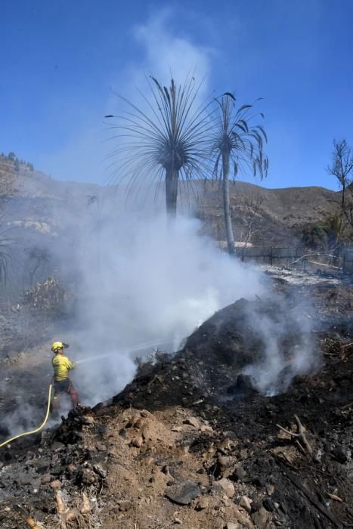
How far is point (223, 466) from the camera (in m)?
3.672
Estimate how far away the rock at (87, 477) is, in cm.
345.3
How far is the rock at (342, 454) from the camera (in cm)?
385.4
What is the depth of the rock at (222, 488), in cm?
339.8
